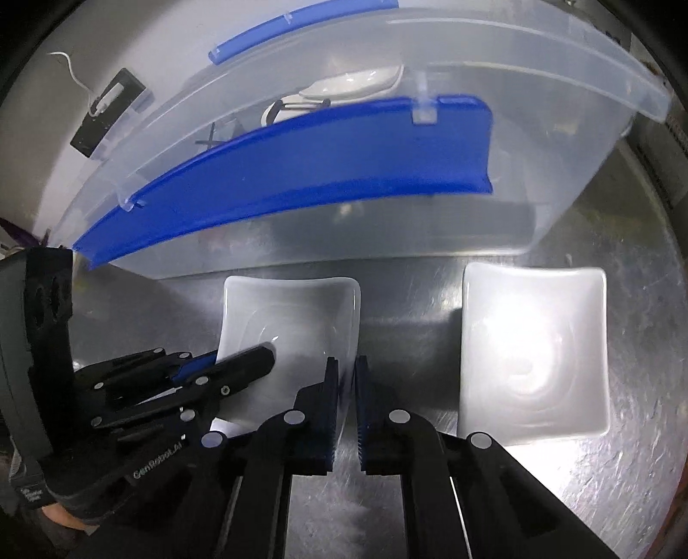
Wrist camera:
### Let me know the depth of the point at [253, 448].
~63 mm

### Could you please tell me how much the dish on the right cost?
Sorry, the photo can't show its price.

### How far does the camera sit from the point at [417, 451]?
~63 mm

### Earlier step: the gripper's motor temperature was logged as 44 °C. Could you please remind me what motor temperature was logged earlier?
The motor temperature logged earlier was 44 °C.

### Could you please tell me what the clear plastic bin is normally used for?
Storing or carrying items.

### I want the one farther from the camera, the point at [326, 389] or the point at [225, 366].
the point at [225, 366]

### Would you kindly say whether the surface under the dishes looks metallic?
Yes, it does.

### At what distance from the camera does the white square dish at [293, 314] appear?
~154 mm

